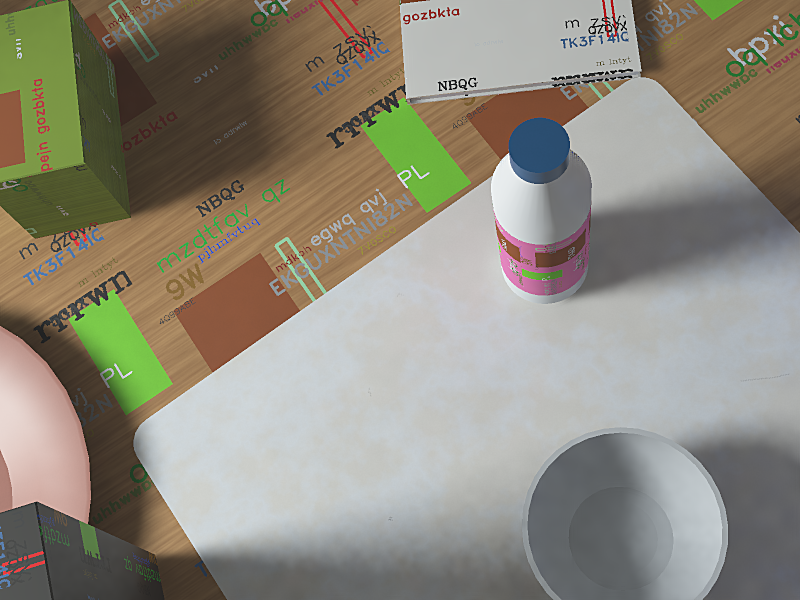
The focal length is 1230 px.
Prompt: How far is the point at (702, 176) beyond the bottle at (542, 213) as seen from the camera? I need it in mm. Just the number.
Response: 129

Prompt: Where along the depth axis is the bowl at (624, 520), counting from the camera? I need it in mm. Just the number.
Response: 690

Prompt: Measure how far the bowl at (624, 520) and the bottle at (542, 213) are from each other. I need it in mm. Just the number.
Response: 186

Prompt: How far into the scene is the point at (562, 110), counting from the camera? I need it in mm. Just the number.
Response: 785

